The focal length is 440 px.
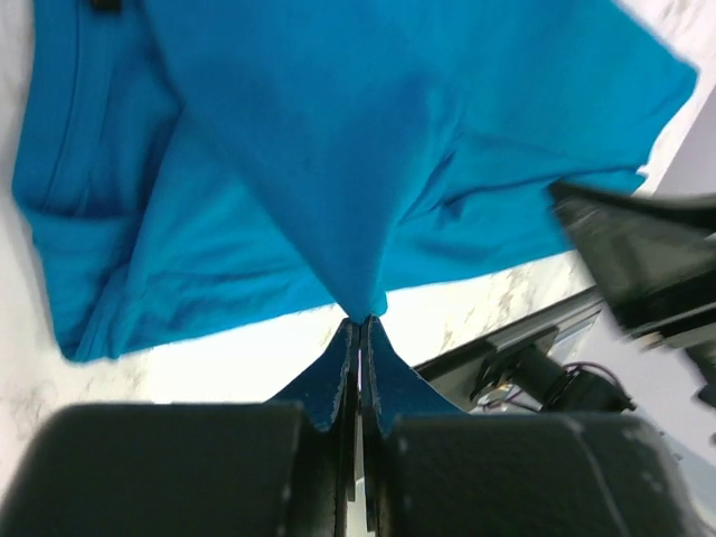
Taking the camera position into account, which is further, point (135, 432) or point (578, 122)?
point (578, 122)

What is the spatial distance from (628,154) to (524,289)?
0.20m

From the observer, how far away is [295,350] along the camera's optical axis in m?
0.31

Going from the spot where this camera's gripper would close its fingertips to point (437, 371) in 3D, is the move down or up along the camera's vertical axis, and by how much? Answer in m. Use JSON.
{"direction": "down", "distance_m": 0.096}

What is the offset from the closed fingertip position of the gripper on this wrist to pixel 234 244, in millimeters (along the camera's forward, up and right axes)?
(74, 32, -64)

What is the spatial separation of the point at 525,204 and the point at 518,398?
40.1cm

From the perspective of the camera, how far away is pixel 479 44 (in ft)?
0.87

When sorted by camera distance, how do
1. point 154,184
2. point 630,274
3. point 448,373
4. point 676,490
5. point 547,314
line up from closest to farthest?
point 676,490
point 154,184
point 630,274
point 448,373
point 547,314

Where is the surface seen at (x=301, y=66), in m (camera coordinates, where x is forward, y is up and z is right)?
(0.191, 0.089, -0.028)

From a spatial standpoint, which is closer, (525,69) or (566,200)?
(566,200)

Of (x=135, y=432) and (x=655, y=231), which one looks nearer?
(x=135, y=432)

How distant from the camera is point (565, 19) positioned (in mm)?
310

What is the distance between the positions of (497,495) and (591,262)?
0.25 m

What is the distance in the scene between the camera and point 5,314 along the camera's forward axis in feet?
0.58

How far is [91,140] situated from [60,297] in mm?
66

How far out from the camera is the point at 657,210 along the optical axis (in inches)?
9.93

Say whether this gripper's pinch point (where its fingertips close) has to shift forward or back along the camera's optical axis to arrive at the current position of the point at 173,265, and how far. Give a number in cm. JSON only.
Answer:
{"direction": "forward", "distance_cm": 5.9}

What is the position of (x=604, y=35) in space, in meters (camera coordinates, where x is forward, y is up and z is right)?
(0.355, 0.192, 0.196)

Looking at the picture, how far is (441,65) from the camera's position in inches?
9.87

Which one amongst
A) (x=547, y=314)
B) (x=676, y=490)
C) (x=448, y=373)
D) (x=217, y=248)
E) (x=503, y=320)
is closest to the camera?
(x=676, y=490)

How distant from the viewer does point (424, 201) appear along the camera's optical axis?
0.964 feet

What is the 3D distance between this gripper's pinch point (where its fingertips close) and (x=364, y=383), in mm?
59

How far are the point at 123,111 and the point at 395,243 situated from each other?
0.19m

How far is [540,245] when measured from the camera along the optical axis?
472mm

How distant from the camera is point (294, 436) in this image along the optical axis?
34 millimetres

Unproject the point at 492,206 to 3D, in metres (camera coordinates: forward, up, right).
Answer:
(0.367, 0.053, 0.107)

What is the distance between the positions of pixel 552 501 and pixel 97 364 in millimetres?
239
